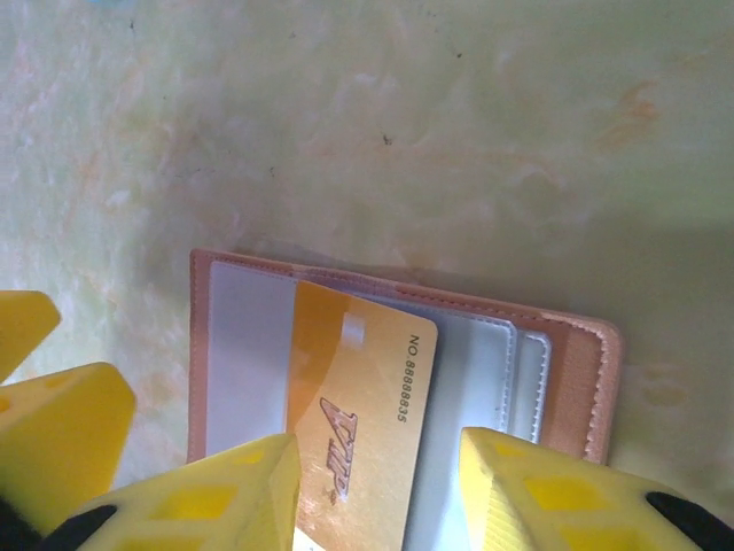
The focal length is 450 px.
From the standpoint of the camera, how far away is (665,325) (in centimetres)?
9.3

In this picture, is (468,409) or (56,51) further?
(56,51)

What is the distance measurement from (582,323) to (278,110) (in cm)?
12.6

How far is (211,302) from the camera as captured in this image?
7.48 inches

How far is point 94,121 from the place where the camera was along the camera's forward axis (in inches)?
10.41

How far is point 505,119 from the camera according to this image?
0.368 ft

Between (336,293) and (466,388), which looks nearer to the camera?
(466,388)

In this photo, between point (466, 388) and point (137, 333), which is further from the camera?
point (137, 333)

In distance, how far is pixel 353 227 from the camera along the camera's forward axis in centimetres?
14.5

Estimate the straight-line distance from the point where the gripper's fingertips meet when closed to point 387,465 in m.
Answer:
0.04

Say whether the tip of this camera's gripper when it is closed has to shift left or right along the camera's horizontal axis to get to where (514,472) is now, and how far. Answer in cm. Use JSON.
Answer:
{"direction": "right", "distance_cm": 2.1}

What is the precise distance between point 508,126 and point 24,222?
1.308 feet

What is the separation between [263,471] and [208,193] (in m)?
0.15

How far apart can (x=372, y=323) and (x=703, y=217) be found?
84 millimetres

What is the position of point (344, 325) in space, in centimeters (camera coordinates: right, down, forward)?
(-0.8, 1.5, 13.9)

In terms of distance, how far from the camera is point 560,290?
0.11m

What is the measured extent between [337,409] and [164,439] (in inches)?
5.46

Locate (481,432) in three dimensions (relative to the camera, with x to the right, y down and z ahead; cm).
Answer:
(2.1, 3.0, 8.6)

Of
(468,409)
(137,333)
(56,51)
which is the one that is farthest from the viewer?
(56,51)

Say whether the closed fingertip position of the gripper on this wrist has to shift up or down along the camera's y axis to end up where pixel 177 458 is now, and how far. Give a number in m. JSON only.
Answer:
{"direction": "down", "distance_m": 0.056}

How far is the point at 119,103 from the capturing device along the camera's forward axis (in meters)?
0.24

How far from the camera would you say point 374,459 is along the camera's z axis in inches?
5.22

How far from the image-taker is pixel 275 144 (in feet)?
0.54

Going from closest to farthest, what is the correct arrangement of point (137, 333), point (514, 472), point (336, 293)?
point (514, 472) < point (336, 293) < point (137, 333)

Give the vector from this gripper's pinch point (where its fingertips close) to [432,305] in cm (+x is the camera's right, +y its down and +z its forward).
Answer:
(1.6, -2.8, 3.3)

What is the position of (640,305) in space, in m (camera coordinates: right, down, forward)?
(0.059, 0.006, 0.096)

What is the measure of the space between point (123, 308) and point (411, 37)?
21.6 cm
